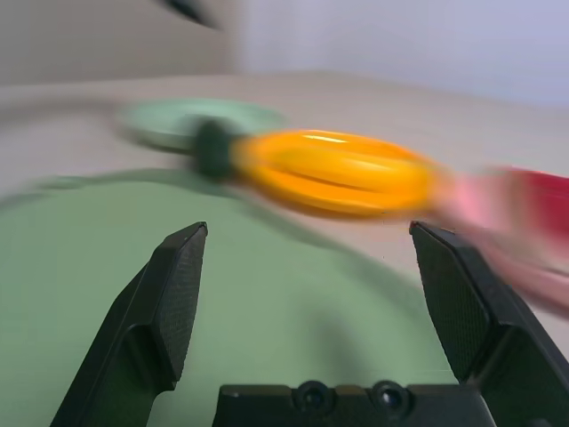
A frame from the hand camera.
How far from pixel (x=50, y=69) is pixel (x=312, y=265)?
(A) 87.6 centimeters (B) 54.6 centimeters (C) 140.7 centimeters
(A) 87.6 centimeters
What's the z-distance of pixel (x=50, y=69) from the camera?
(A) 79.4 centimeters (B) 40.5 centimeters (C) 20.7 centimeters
(A) 79.4 centimeters
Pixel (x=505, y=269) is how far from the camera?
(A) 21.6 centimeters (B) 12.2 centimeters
(A) 21.6 centimeters
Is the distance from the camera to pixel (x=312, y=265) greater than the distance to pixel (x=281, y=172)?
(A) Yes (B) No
(B) No
